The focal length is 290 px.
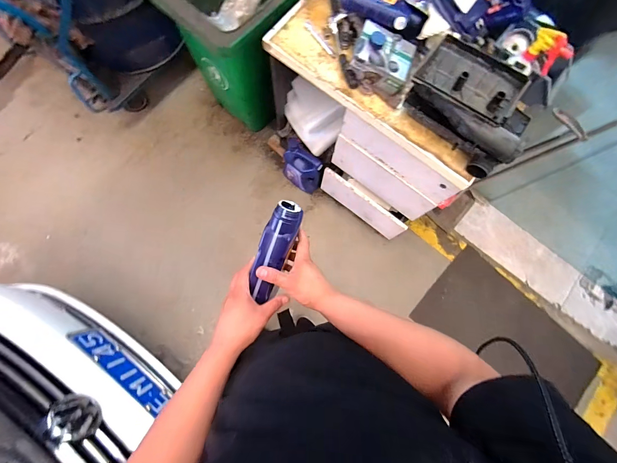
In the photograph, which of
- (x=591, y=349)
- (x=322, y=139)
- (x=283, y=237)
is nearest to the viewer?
(x=283, y=237)

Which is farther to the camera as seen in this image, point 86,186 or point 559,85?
point 86,186

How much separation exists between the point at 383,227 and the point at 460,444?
136.0 cm

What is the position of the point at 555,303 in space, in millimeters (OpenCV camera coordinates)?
(1509, 440, 1791)

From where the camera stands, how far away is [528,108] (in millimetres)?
936

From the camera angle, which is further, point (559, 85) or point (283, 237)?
point (559, 85)

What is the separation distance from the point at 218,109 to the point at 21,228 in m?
1.351

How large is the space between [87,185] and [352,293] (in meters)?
1.779

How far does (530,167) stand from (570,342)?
1046mm

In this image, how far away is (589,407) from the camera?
1654mm

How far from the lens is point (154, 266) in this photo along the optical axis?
170.7 cm

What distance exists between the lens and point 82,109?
6.017ft

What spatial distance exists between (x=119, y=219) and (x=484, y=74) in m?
1.957

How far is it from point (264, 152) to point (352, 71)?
0.993 metres

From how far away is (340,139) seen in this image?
1.204 meters

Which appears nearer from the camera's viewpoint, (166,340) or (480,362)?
(480,362)

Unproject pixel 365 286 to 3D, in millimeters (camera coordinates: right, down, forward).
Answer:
(357, 342, 1840)

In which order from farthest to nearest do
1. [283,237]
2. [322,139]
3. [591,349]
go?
[591,349] > [322,139] > [283,237]

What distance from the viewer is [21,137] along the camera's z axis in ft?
5.874

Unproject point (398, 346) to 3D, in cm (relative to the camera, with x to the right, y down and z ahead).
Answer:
(13.7, 17.4, 44.6)

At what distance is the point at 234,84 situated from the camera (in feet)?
4.522

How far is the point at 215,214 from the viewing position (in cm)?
173.0

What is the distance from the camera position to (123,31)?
1.372m
